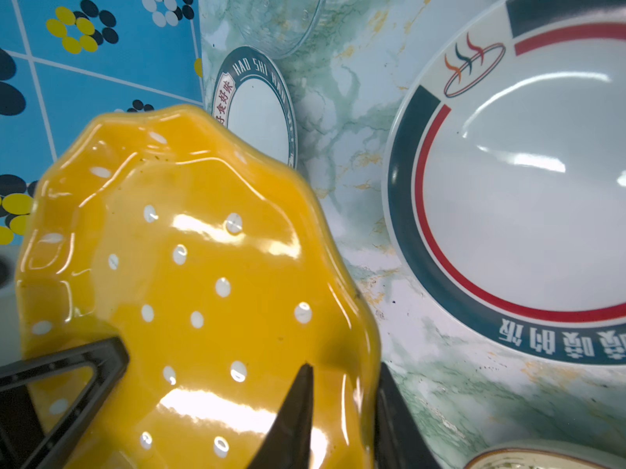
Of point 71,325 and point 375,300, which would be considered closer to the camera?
point 71,325

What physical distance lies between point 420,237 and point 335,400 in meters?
0.131

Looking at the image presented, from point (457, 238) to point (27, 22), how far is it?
504 mm

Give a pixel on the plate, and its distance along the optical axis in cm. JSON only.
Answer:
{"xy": [195, 264], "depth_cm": 13.1}

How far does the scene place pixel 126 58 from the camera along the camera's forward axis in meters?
0.384

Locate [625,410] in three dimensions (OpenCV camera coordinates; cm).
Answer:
(16.9, 8.9, 13.0)

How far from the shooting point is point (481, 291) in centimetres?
16.9

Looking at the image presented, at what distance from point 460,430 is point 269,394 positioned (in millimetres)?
177

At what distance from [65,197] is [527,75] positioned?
0.255 m

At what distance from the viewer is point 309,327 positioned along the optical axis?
106 millimetres

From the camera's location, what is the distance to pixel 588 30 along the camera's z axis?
0.112 meters

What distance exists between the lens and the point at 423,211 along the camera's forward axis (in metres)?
0.187

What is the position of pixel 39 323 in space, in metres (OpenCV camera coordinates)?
(-0.149, 0.045, 0.157)

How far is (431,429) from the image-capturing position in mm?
222

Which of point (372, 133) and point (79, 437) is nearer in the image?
point (79, 437)

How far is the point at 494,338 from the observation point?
16.0cm

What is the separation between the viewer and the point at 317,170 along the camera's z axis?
0.851 feet
